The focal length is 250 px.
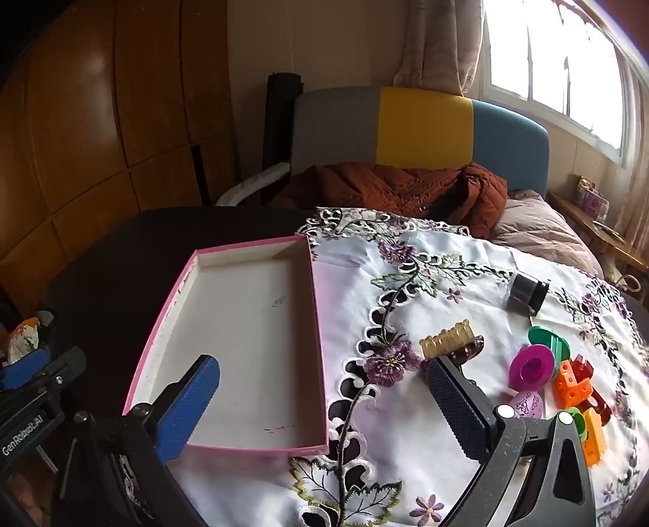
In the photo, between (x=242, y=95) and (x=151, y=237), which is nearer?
(x=151, y=237)

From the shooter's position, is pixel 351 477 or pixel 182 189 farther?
pixel 182 189

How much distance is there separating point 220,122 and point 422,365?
1.476m

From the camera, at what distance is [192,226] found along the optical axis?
0.520 m

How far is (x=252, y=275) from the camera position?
0.348 metres

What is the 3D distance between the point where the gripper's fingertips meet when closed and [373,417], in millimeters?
107

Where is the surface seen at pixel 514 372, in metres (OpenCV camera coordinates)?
(0.198, 0.092, 0.190)

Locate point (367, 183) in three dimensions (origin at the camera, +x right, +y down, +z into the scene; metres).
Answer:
(0.139, -0.313, 0.727)

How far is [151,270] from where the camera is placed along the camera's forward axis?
15.12 inches

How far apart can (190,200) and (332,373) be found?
119.4 cm

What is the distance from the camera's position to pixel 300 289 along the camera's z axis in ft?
1.037

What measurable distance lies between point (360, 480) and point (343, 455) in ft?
0.089

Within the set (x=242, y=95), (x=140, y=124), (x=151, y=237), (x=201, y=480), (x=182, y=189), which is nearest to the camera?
(x=201, y=480)

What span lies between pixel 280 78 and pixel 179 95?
493 millimetres

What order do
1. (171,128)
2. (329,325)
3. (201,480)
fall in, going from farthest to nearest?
(171,128)
(329,325)
(201,480)

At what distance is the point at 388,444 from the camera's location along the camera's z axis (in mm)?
166

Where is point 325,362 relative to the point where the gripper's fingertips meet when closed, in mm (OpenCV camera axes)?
(1, 41, 109)

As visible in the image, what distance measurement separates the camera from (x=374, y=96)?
2.512 ft

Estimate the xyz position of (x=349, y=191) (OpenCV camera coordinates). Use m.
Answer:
(0.076, -0.271, 0.698)

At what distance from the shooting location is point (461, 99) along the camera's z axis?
66.2 centimetres

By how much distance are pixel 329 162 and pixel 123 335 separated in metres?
0.932

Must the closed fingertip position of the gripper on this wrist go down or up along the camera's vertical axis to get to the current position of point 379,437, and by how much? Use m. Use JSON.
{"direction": "down", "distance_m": 0.089}

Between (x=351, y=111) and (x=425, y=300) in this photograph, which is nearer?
(x=425, y=300)

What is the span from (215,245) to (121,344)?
0.254m

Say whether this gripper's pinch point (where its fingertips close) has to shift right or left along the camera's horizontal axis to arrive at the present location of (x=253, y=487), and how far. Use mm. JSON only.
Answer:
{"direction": "left", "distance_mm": 55}

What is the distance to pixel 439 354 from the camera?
0.634 feet

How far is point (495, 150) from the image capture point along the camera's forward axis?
0.680m
